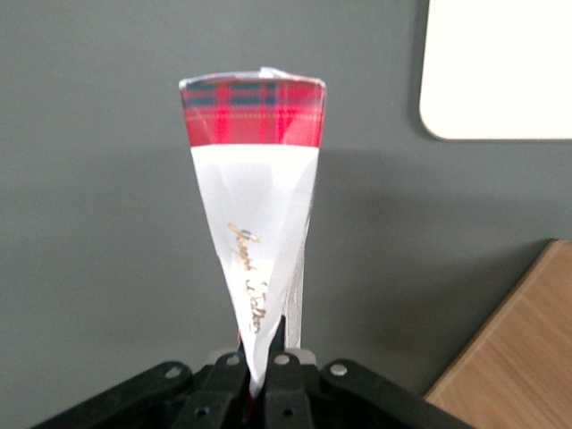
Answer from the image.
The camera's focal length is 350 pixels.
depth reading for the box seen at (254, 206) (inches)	4.4
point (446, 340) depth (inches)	17.2
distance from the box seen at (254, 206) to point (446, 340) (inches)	16.4
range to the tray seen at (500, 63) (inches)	13.3
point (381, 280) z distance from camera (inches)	16.3
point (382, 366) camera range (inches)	17.8
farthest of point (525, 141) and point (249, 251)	point (525, 141)
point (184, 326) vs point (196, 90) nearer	point (196, 90)
